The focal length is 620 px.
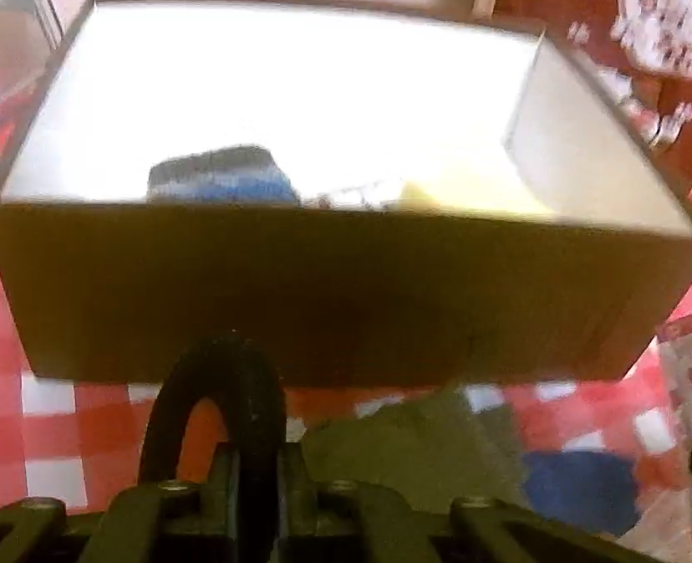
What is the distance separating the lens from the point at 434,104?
0.489 m

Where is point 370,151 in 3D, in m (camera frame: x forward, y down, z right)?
(0.485, -0.101, 0.020)

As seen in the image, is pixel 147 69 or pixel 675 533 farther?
pixel 147 69

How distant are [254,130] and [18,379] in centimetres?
27.4

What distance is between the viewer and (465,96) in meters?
0.487

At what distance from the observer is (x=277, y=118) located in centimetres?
47.9

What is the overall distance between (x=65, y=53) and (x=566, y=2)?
0.370 m

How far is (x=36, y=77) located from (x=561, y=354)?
45.7 cm

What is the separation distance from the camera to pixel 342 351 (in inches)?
11.94

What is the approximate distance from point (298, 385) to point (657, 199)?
230 millimetres

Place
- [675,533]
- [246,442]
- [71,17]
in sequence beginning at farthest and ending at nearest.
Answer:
[71,17]
[675,533]
[246,442]

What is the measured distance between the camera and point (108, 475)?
0.879ft

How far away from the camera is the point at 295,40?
435 mm

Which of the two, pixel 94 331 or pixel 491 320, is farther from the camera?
pixel 491 320

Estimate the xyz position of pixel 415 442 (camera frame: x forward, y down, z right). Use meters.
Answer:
(0.257, 0.067, 0.030)

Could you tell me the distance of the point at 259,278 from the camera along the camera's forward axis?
0.849ft

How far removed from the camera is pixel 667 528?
28.9cm

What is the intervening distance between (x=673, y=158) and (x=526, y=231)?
33.8 centimetres

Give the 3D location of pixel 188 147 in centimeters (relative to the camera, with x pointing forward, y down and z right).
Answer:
(45.3, -10.1, -11.7)

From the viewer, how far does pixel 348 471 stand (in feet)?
0.828

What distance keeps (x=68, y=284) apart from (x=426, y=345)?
6.74 inches

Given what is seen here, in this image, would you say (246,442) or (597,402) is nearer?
(246,442)

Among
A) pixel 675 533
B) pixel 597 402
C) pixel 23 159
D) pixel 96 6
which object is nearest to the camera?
pixel 23 159
